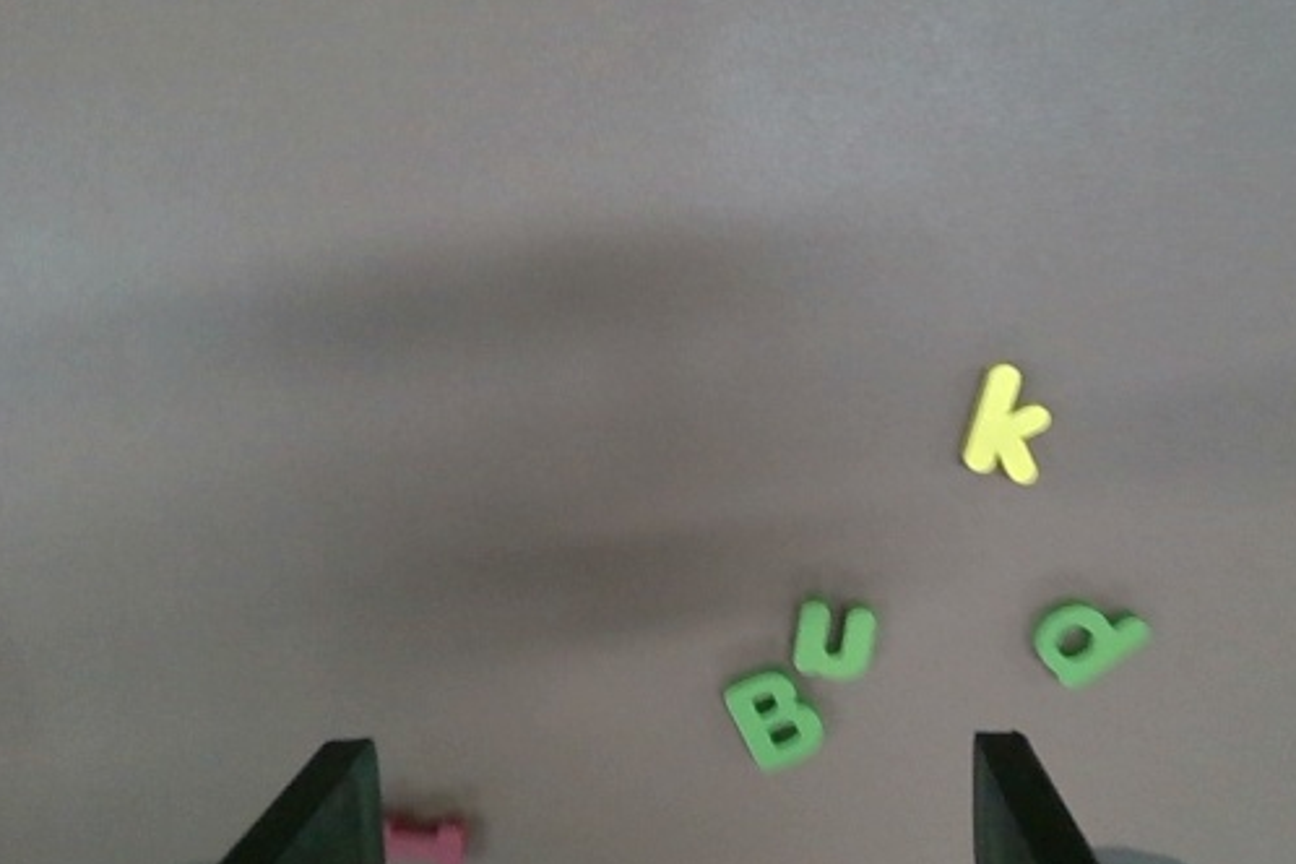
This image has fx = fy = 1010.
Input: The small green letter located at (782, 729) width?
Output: 23 mm.
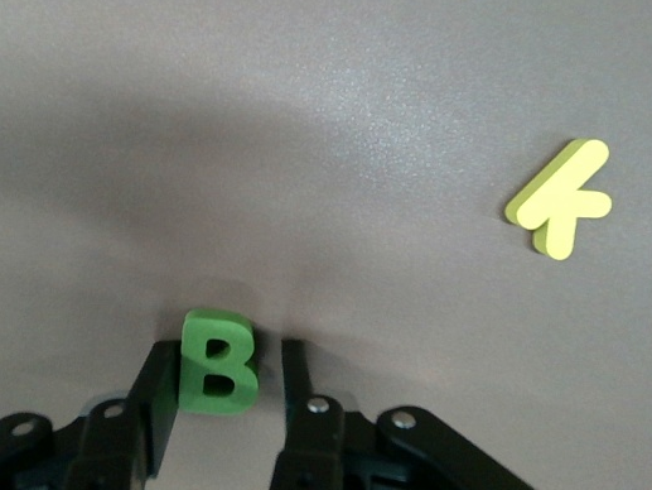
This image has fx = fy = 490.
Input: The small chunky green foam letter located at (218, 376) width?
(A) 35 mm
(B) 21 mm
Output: (B)
